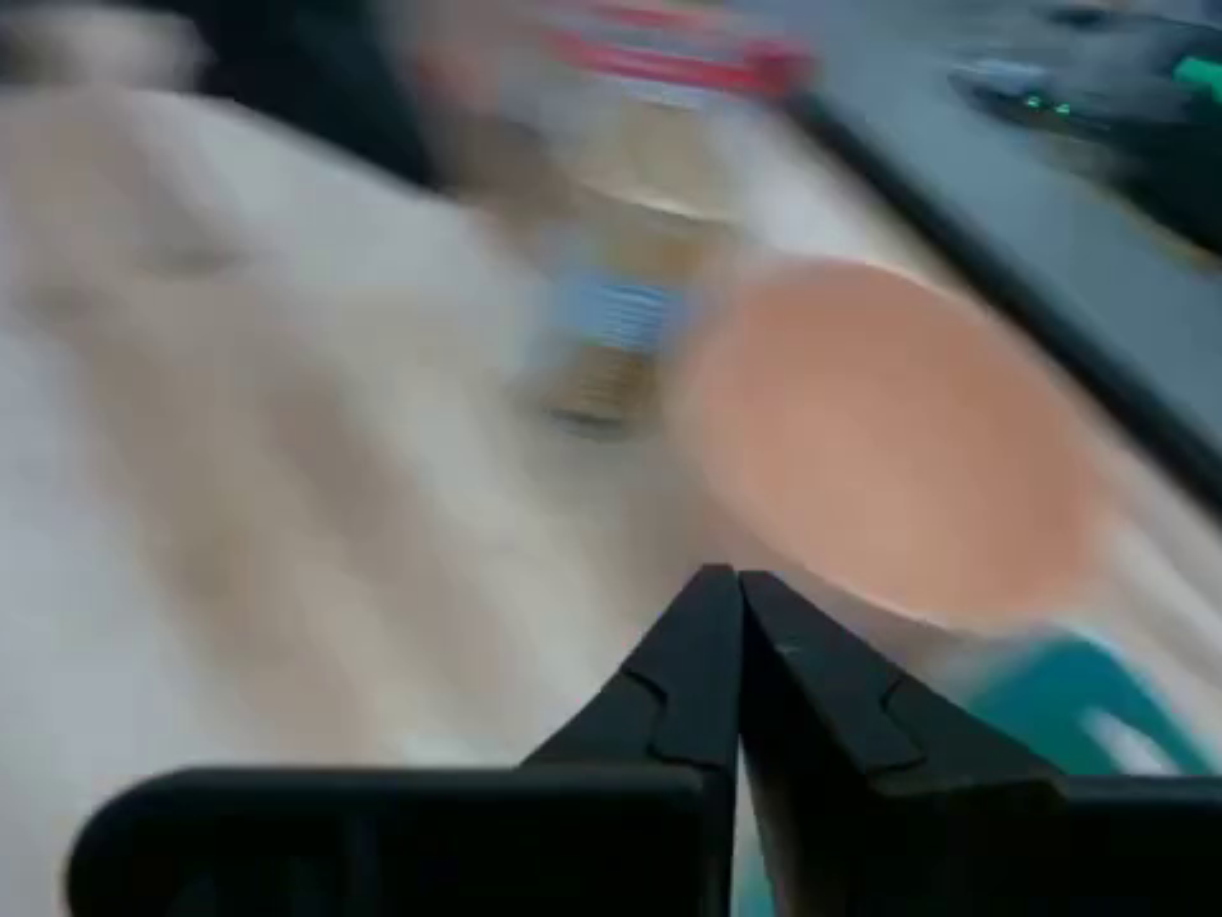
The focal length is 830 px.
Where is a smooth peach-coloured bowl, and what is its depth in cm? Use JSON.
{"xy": [879, 431], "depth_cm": 33.2}
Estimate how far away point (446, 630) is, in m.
0.260
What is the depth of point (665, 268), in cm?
25.3
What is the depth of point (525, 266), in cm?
36.7
